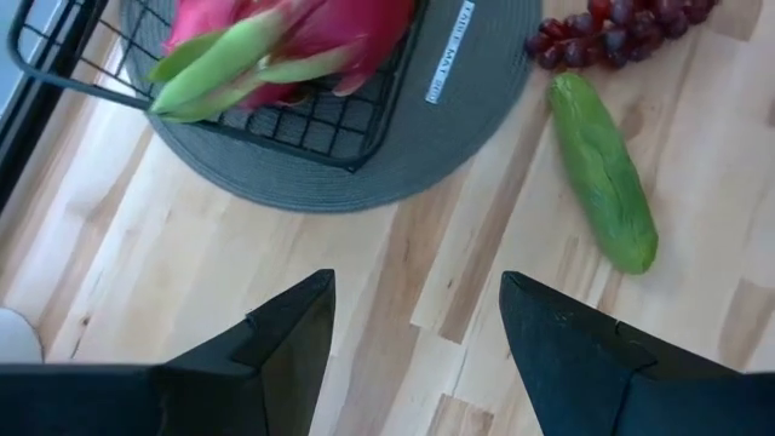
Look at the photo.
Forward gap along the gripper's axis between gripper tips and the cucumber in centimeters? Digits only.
18.0

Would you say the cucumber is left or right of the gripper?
right

